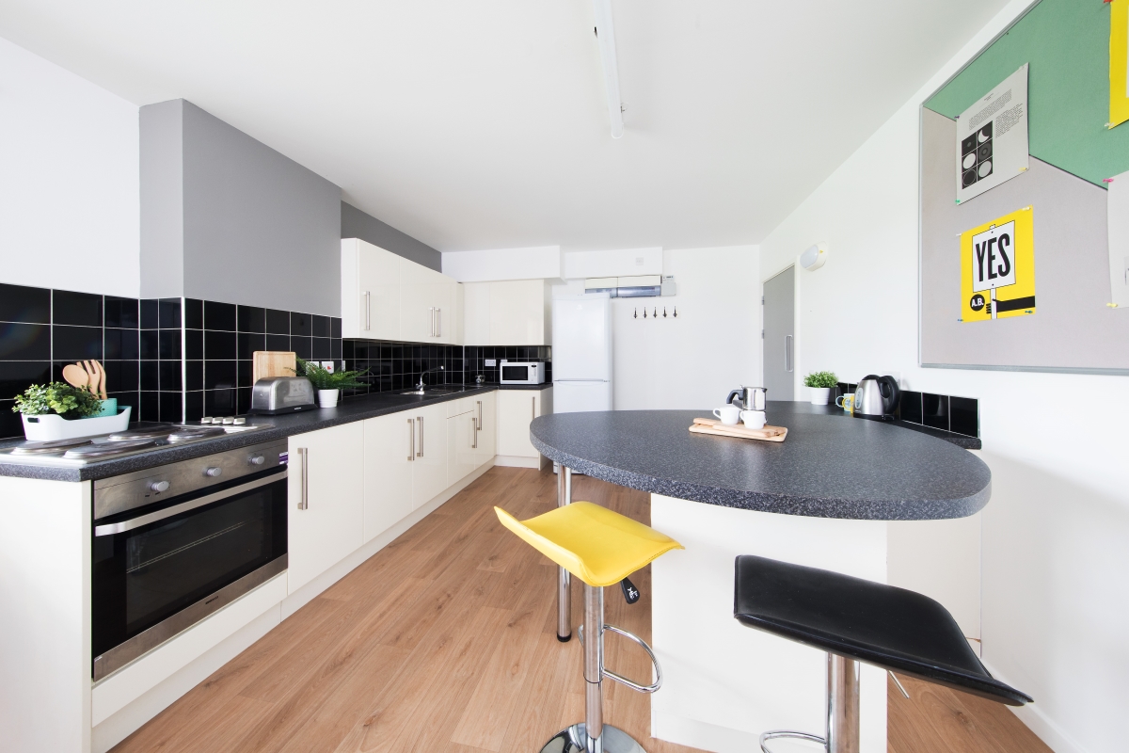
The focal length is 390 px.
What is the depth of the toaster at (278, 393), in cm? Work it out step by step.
Endpoints: (252, 396), (314, 396)
Physical size ≈ 32.6 cm
Size in pixels = 314 - 252 = 62 px
Distance from the camera = focal length · physical size / size in pixels = 390 · 32.6 / 62 = 205.1 cm
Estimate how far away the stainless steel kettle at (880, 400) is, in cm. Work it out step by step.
Endpoints: (854, 397), (900, 397)
Physical size ≈ 21.6 cm
Size in pixels = 900 - 854 = 46 px
Distance from the camera = focal length · physical size / size in pixels = 390 · 21.6 / 46 = 183.1 cm
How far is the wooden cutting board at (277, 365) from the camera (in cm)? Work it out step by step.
Endpoints: (252, 366), (296, 366)
Physical size ≈ 24.2 cm
Size in pixels = 296 - 252 = 44 px
Distance from the camera = focal length · physical size / size in pixels = 390 · 24.2 / 44 = 214.5 cm
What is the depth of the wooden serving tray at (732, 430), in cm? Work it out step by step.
Endpoints: (692, 425), (786, 435)
Physical size ≈ 30.3 cm
Size in pixels = √((786 - 692)² + (435 - 425)²) = 95 px
Distance from the camera = focal length · physical size / size in pixels = 390 · 30.3 / 95 = 124.4 cm
